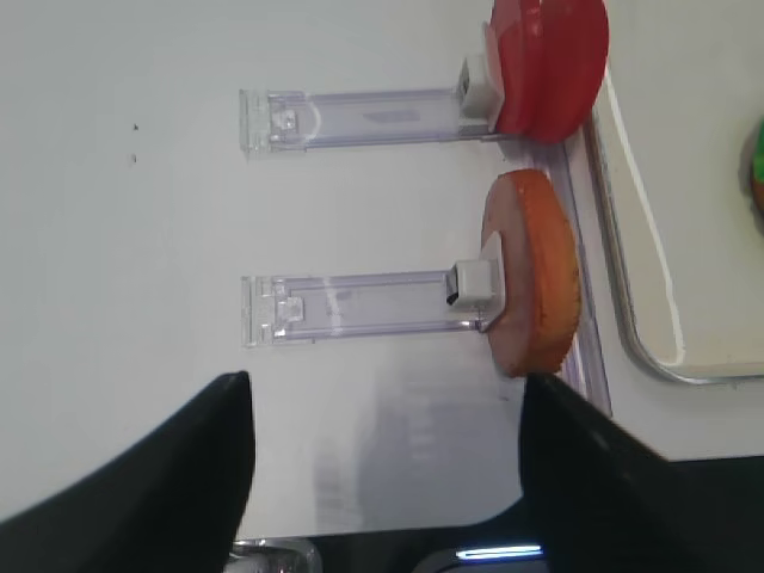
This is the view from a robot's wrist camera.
Suppose the image is cut in two down the middle and only the left piece is saved. Is the tomato slices located at 548,66 in the saved piece? no
Which side of the photo is the tomato slices located at 548,66 on, left or right? right
